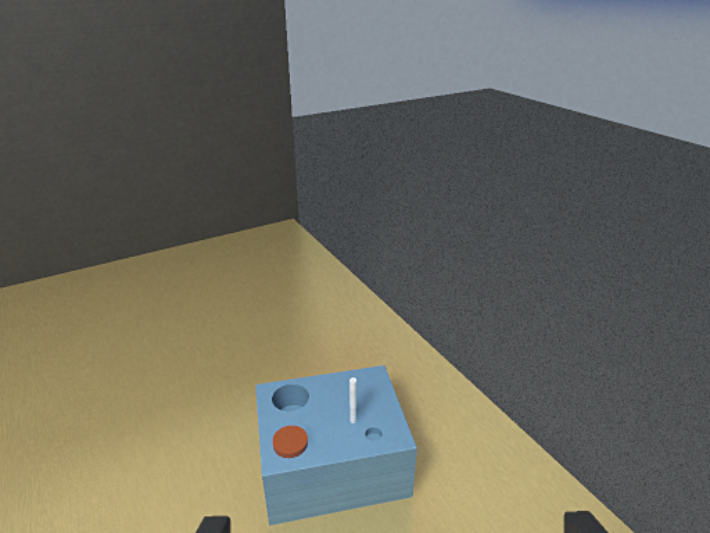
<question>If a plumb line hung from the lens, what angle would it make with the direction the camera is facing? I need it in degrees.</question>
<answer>59</answer>
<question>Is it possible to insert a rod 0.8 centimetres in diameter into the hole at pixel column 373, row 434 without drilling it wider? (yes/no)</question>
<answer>yes</answer>
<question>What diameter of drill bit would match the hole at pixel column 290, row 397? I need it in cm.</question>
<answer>3.6</answer>
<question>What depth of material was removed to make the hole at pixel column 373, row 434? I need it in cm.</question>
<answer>0.8</answer>
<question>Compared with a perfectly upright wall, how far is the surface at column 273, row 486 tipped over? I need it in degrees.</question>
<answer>0</answer>
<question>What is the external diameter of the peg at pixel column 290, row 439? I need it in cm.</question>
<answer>3.1</answer>
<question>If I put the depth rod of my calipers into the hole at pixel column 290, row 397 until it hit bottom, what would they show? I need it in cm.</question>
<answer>3.0</answer>
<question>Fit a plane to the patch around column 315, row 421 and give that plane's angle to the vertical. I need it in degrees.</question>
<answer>90</answer>
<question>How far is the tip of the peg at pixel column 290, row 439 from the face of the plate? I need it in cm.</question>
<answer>0.6</answer>
